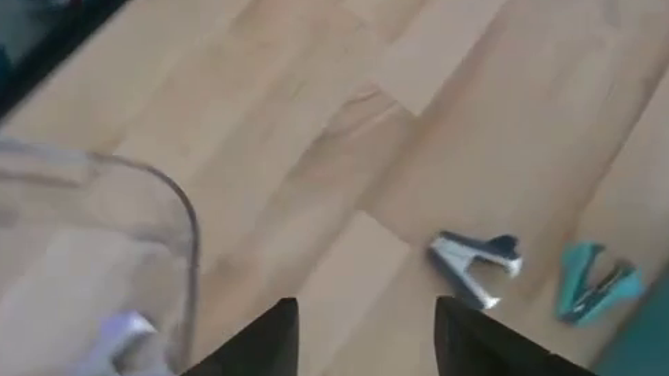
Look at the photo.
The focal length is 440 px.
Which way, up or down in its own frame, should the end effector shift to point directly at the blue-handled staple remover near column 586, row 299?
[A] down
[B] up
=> A
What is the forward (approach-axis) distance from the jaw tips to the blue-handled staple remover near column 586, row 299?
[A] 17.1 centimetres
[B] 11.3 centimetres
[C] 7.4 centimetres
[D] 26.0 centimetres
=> A
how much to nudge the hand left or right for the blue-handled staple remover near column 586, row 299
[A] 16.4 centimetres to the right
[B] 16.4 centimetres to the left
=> A
